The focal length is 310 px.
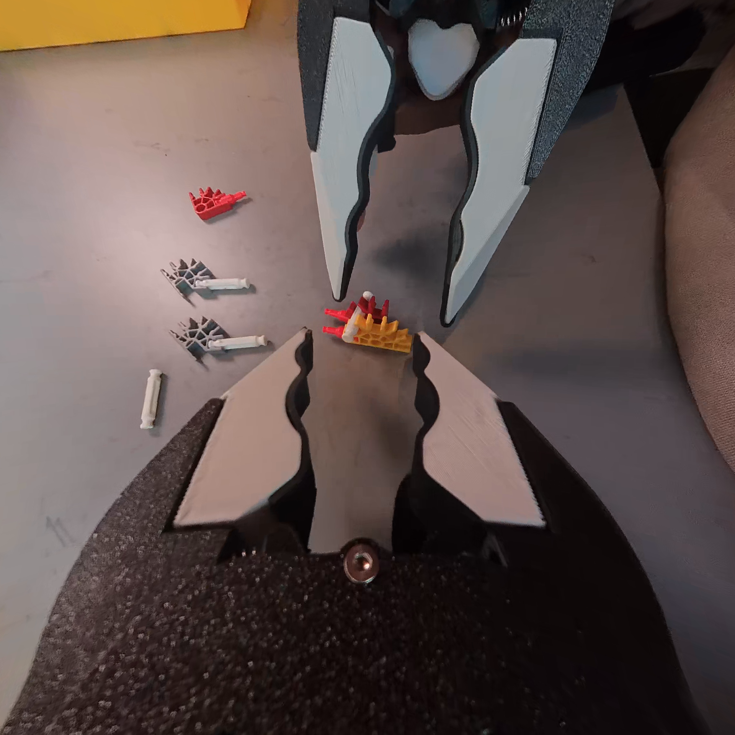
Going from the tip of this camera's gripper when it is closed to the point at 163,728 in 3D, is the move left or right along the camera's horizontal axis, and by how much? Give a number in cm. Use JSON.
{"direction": "left", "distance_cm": 2.4}

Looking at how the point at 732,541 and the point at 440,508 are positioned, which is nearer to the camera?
the point at 440,508

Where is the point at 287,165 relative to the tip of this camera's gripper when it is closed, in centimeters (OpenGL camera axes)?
(-5.9, 13.4, -7.4)

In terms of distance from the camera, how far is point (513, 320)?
173 millimetres

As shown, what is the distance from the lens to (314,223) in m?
0.208

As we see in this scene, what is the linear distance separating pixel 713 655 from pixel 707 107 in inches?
10.44

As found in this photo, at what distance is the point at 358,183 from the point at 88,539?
0.216m

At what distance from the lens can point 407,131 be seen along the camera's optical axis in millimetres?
167

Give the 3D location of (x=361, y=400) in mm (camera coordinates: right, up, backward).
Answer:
(-3, -18, -167)

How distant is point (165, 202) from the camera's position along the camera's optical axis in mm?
226

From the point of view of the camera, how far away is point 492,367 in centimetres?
16.6

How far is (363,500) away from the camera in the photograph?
0.151m

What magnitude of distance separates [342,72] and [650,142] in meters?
0.222

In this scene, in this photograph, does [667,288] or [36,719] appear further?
[667,288]

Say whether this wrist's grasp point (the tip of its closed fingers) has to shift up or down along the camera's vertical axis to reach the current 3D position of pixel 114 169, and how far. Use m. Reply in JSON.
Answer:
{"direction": "up", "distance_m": 0.142}

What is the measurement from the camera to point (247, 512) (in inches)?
2.49

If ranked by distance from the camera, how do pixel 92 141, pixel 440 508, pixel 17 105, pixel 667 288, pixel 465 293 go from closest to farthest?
pixel 440 508 → pixel 465 293 → pixel 667 288 → pixel 92 141 → pixel 17 105

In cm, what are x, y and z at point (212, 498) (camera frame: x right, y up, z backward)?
(-3.3, -2.8, -6.6)

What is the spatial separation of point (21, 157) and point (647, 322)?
1.552ft

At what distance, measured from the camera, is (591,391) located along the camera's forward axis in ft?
0.516

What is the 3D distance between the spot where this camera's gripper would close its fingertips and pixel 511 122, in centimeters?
10.0

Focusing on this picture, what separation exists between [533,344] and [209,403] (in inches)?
6.24

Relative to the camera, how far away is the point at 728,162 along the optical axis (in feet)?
0.499

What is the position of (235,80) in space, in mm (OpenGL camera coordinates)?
(-113, 245, -264)

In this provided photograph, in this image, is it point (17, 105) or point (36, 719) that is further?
point (17, 105)

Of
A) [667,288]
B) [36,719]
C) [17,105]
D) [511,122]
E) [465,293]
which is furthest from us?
[17,105]

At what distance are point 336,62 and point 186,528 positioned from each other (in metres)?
0.155
